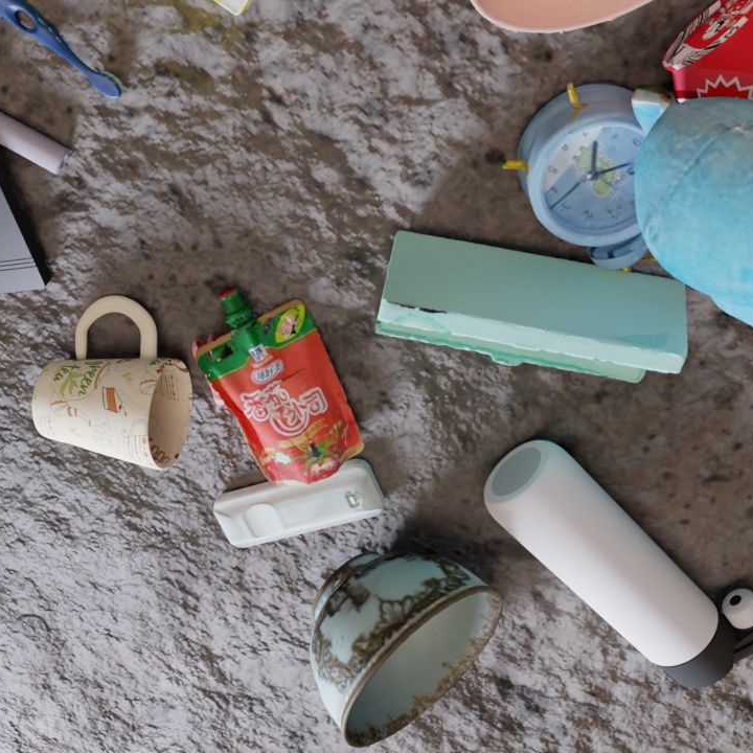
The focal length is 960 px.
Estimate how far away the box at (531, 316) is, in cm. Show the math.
Edges: (382, 286), (686, 341)
True size parallel to the image plane ≈ 20.2 cm
Size in pixels = √((686 - 382)² + (341 - 286)²) = 309 px
Depth = focal length · true size / size in pixels = 960 · 20.2 / 309 = 62.8 cm
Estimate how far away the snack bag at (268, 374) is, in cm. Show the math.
Edges: (225, 288), (323, 479)
True size parallel to the image plane ≈ 15.4 cm
Size in pixels = √((323 - 225)² + (479 - 288)²) = 215 px
Depth = focal length · true size / size in pixels = 960 · 15.4 / 215 = 68.8 cm
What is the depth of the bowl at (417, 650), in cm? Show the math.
Edges: (368, 553), (368, 746)
True size parallel to the image plane ≈ 14.7 cm
Size in pixels = 746 - 553 = 193 px
Depth = focal length · true size / size in pixels = 960 · 14.7 / 193 = 73.1 cm
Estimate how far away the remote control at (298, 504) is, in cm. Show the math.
Edges: (218, 524), (378, 482)
True size parallel to the image plane ≈ 12.9 cm
Size in pixels = √((378 - 218)² + (524 - 482)²) = 165 px
Depth = focal length · true size / size in pixels = 960 · 12.9 / 165 = 75.1 cm
